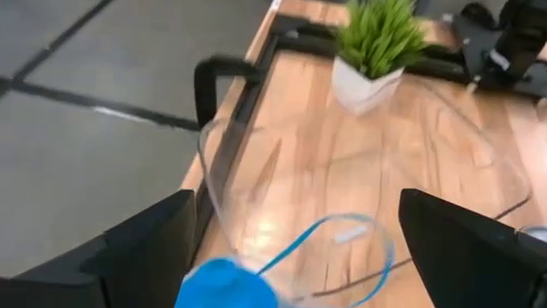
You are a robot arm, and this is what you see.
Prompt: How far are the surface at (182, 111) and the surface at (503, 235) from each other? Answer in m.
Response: around 1.667 m

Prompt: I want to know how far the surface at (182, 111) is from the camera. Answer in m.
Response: around 1.656 m

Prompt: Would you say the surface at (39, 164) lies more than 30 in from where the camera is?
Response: yes

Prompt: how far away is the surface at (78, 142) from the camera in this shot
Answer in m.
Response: around 1.496 m

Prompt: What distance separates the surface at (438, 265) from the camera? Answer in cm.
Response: around 8.8 cm

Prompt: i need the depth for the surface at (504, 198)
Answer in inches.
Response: around 16.2 in

